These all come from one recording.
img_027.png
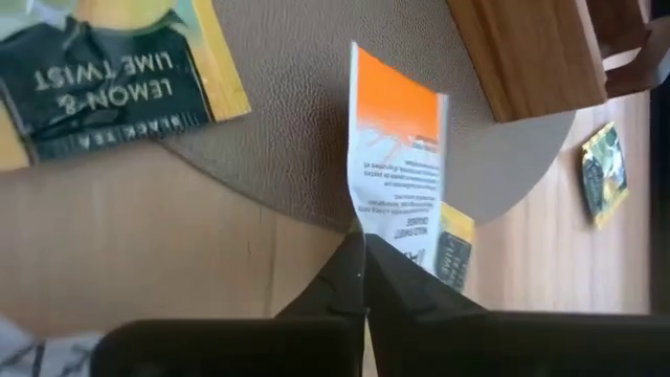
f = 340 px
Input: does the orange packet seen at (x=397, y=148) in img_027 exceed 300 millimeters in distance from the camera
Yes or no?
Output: No.
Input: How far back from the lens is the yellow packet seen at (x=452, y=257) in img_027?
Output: 161 millimeters.
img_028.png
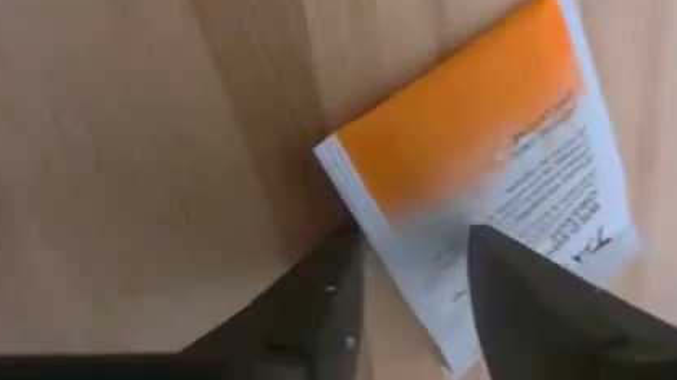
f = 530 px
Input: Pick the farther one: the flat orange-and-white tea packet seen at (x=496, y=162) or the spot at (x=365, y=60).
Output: The flat orange-and-white tea packet seen at (x=496, y=162).
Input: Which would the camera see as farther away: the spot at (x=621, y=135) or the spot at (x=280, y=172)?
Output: The spot at (x=621, y=135).
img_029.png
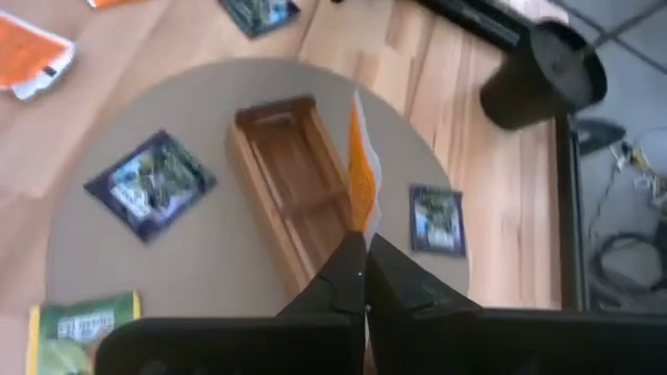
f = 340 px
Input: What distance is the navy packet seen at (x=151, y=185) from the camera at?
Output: 274 millimeters.
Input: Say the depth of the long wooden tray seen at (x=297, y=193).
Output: 314 millimeters.
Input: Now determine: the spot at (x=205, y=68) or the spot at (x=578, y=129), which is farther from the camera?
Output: The spot at (x=578, y=129).
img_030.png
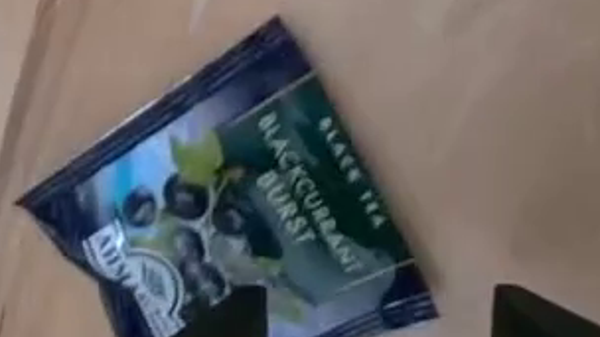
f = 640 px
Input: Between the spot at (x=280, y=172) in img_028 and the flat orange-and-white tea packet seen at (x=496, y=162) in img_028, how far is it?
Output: 48 millimeters.
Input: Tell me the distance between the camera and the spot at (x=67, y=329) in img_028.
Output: 91 millimeters.
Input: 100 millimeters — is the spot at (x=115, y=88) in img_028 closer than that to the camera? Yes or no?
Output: Yes.
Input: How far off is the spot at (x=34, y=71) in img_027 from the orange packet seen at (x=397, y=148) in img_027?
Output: 101 millimeters.
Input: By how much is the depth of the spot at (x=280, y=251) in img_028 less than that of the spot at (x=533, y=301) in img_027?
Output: 111 millimeters.
